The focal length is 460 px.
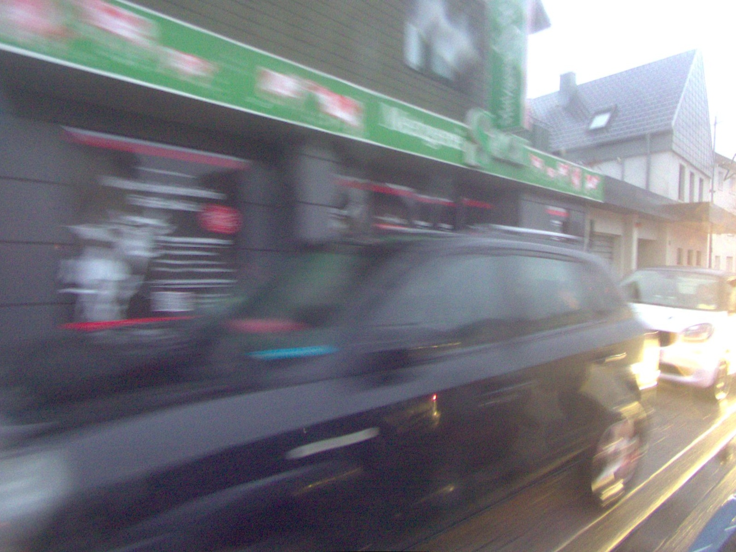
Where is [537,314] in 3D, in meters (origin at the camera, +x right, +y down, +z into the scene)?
(1.22, 0.27, 3.27)

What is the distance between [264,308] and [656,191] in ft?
56.7

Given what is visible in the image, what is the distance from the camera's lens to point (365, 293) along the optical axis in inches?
135

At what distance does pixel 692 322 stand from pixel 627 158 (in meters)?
13.7

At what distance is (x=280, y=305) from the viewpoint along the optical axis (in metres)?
3.04

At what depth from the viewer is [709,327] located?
545 centimetres

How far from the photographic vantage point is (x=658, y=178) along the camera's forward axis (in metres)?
16.1

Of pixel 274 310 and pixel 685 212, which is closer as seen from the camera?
pixel 274 310

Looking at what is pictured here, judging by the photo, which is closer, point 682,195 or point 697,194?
point 682,195

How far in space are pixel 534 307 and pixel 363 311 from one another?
1.24 metres

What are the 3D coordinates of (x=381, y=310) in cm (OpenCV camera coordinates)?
(10, 23, 325)

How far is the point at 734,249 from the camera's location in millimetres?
29860

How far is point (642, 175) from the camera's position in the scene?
54.3 ft

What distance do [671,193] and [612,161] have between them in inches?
98.0

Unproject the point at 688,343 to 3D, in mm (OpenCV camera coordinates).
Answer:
(3825, 782, 5385)

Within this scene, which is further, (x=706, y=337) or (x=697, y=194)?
(x=697, y=194)

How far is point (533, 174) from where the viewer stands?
338 inches

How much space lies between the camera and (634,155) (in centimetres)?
1677

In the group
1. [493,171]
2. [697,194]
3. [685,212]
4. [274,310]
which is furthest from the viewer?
[697,194]

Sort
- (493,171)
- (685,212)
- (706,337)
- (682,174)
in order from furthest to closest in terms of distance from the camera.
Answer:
(682,174) → (685,212) → (493,171) → (706,337)

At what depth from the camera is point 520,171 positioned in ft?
27.2

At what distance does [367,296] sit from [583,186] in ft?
27.6

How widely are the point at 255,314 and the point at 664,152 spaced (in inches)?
700
